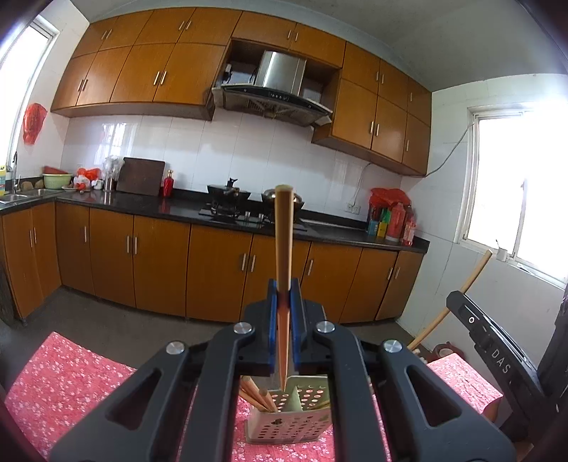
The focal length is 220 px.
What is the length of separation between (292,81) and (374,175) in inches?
49.53

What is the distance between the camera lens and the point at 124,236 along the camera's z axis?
112.6 cm

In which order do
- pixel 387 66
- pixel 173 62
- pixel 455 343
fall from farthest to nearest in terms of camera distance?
1. pixel 387 66
2. pixel 455 343
3. pixel 173 62

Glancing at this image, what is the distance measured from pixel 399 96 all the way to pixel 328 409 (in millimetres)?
2270

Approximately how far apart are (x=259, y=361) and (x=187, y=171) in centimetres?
187.6

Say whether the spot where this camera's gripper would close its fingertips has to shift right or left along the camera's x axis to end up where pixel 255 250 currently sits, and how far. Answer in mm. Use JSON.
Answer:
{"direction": "left", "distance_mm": 171}

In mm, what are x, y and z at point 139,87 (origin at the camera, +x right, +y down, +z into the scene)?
(-1051, -1058, 1072)

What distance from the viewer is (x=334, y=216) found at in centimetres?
206.8

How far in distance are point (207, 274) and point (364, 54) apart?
2241 millimetres

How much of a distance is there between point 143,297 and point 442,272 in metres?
2.384

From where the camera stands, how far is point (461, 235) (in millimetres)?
1428

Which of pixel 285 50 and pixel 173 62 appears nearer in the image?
pixel 173 62

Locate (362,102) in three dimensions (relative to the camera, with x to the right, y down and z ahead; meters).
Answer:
(0.659, -1.078, 1.494)

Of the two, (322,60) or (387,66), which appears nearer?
(322,60)

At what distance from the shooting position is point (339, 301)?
1.623 meters

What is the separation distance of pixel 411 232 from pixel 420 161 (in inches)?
28.42

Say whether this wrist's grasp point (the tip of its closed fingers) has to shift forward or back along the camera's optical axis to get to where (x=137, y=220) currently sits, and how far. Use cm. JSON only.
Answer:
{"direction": "forward", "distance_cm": 99.9}

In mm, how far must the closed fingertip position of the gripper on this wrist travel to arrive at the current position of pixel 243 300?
1392

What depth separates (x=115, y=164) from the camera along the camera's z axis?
54.62 inches

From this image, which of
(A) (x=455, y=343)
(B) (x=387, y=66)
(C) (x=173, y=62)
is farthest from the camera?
(B) (x=387, y=66)

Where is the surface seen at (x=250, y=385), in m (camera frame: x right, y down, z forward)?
(-0.027, 0.126, 0.146)

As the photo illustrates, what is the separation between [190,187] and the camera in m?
1.703

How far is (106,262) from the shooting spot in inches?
44.20

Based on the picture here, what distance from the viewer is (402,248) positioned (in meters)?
1.651

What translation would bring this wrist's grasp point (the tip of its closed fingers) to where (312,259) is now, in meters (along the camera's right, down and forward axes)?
(0.203, 0.151, 1.340)

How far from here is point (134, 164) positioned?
58.12 inches
